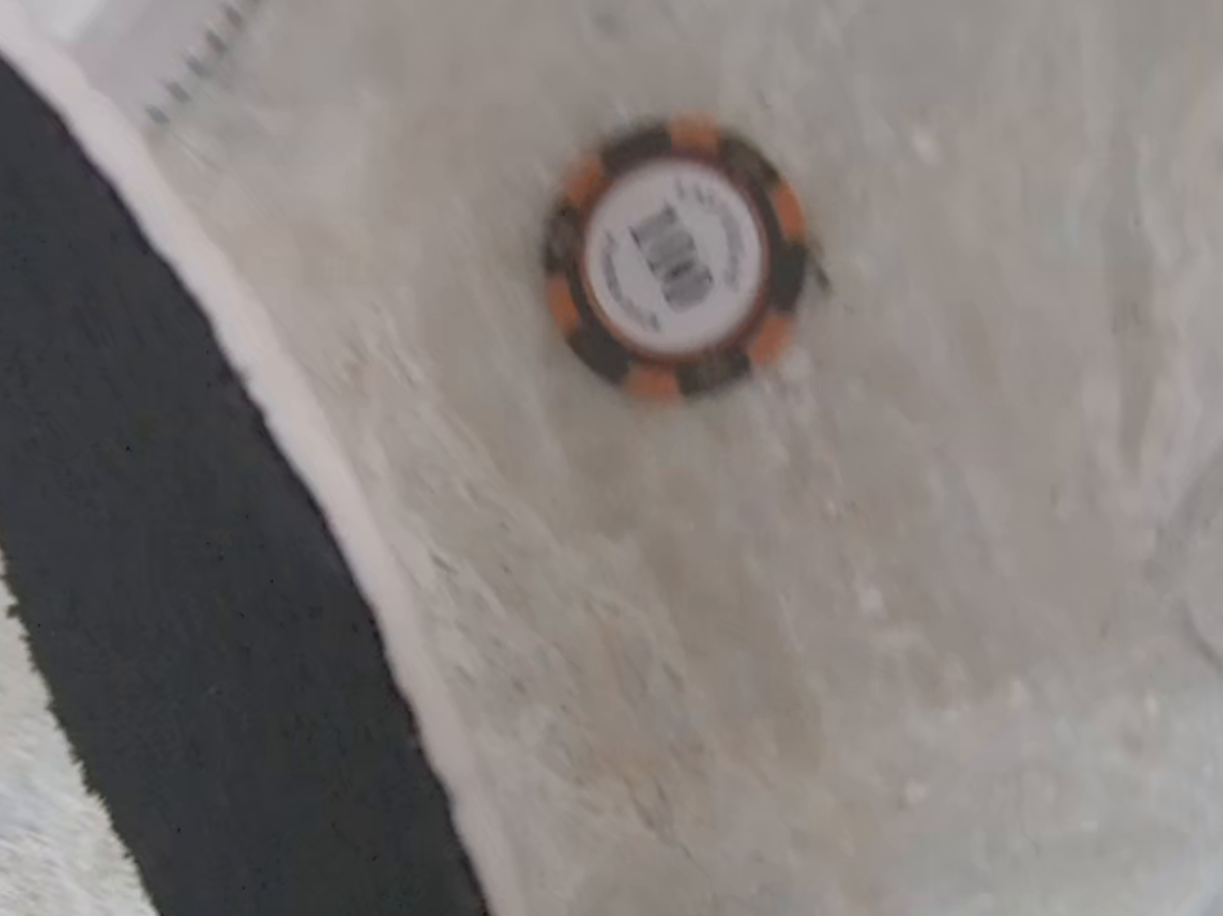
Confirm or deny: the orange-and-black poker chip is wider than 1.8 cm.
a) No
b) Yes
b
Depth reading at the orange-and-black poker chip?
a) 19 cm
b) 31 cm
a
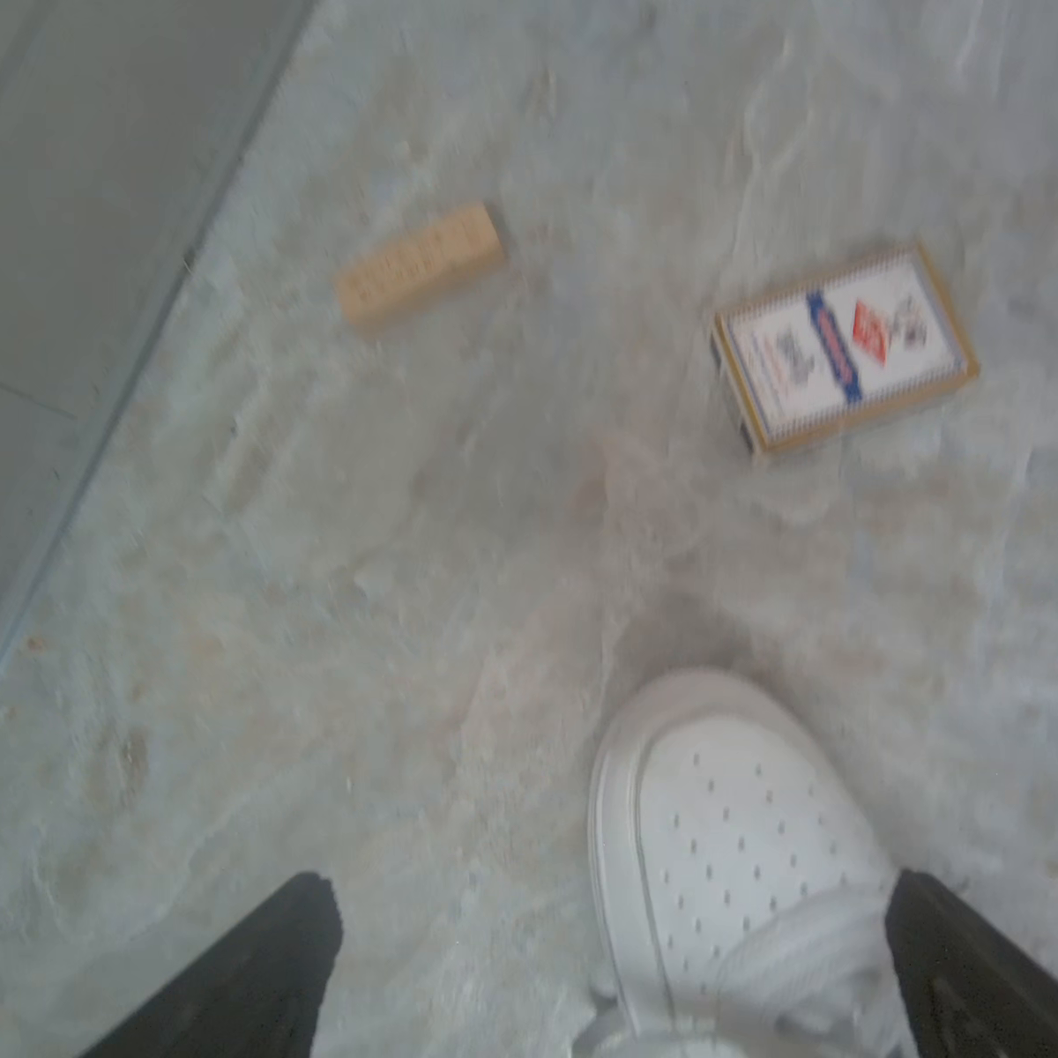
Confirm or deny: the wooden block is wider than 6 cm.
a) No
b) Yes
a
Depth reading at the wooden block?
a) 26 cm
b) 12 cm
a
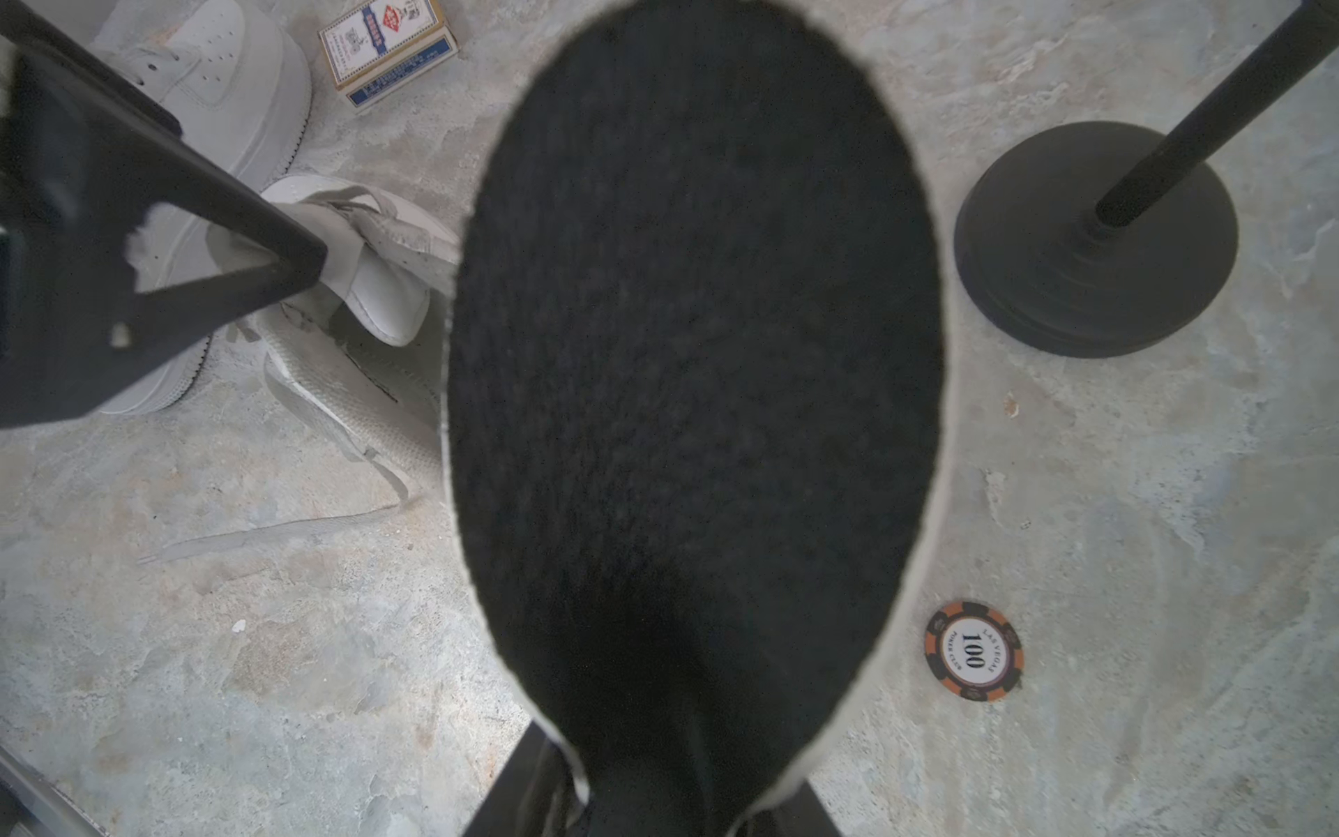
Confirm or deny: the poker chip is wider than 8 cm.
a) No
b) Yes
a
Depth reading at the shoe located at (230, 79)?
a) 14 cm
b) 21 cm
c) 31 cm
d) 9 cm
c
